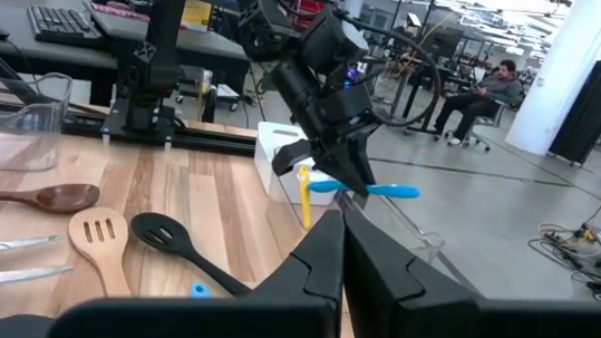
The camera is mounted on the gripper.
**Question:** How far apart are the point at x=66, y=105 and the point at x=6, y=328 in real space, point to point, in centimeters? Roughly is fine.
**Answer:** My estimate is 36 centimeters.

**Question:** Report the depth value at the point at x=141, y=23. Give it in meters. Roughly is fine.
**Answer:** Maybe 1.12 meters.

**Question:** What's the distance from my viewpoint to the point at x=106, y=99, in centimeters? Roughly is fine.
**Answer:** I'd estimate 98 centimeters.

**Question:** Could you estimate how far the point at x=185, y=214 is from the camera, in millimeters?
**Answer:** It's roughly 530 millimeters from the lens.

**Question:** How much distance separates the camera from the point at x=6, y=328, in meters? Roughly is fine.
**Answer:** It's about 0.27 meters away.

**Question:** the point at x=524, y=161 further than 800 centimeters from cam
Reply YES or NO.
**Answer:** NO

